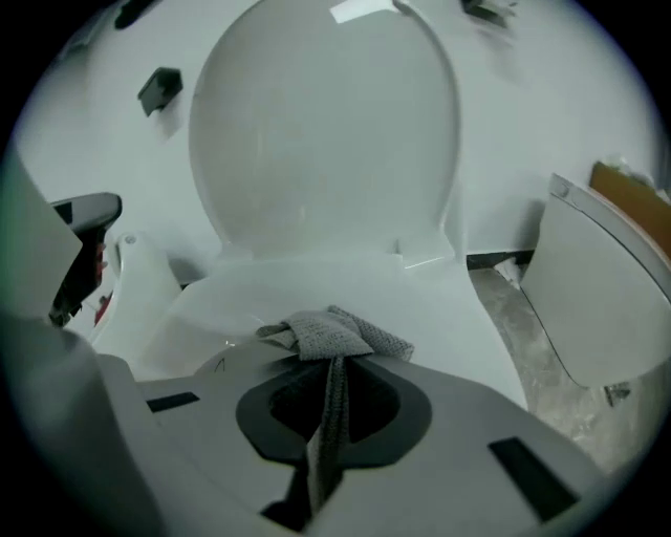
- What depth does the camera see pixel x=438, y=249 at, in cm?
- 15.8 centimeters.
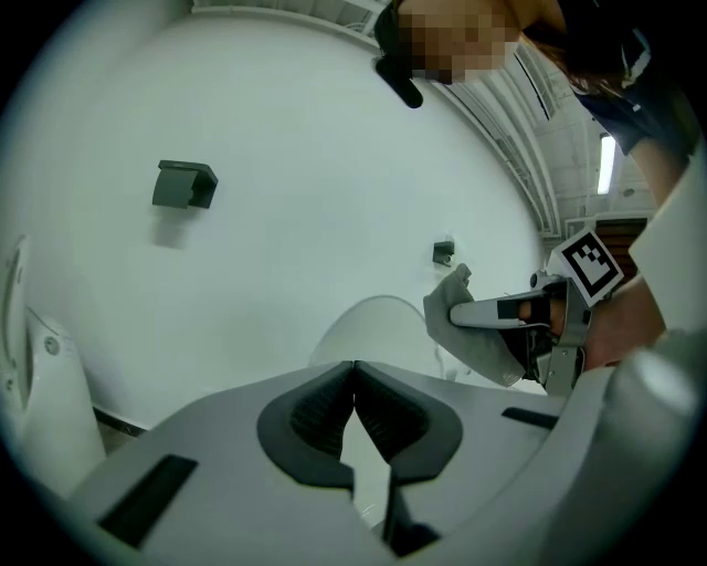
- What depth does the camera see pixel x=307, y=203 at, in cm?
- 55.2 centimeters.
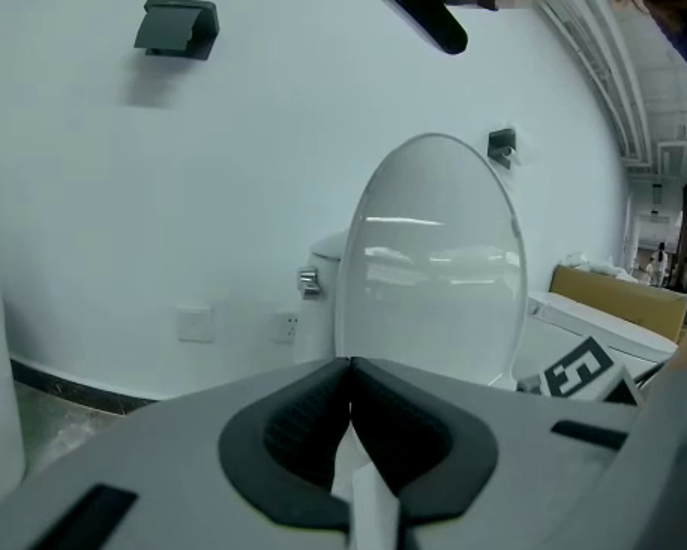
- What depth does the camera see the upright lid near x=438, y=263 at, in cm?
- 30.9 centimeters.
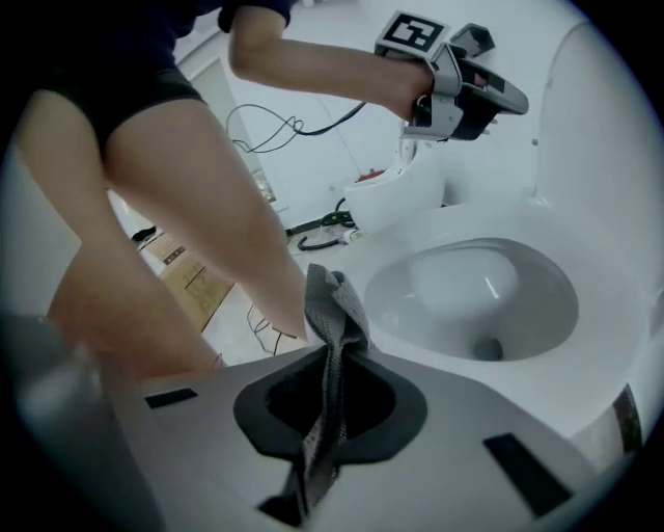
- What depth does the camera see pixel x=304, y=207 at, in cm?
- 173.4 centimeters.
